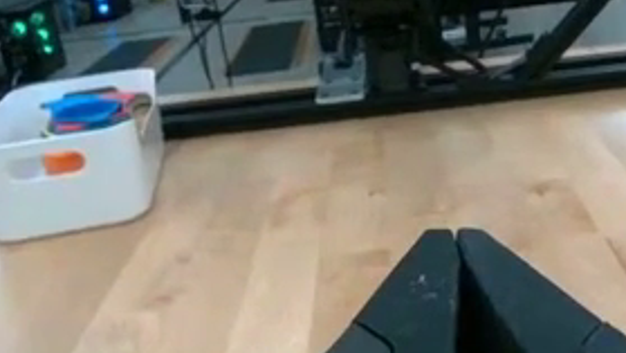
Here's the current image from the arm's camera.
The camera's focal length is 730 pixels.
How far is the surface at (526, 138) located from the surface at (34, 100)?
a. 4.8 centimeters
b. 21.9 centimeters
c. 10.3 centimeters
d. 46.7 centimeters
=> d
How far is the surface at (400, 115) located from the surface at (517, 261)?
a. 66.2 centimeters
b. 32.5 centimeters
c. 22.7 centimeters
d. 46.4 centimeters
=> a
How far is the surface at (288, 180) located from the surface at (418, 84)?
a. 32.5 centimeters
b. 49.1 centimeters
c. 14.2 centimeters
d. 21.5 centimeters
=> d
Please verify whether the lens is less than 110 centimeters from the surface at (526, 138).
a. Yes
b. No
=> a
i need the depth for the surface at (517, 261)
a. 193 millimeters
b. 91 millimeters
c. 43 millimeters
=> b
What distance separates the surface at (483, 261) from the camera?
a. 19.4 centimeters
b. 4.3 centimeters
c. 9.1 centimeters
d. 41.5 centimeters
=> c
